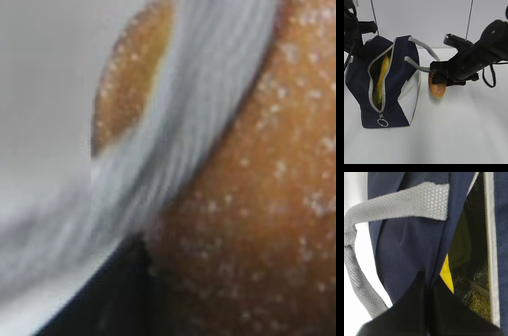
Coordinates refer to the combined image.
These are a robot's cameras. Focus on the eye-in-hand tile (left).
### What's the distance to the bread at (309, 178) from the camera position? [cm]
~9 cm

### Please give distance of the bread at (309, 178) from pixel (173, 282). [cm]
~3 cm

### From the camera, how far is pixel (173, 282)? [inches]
~4 in

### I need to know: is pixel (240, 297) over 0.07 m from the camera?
yes

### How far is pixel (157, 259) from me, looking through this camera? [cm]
~11 cm

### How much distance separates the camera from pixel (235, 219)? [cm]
~10 cm

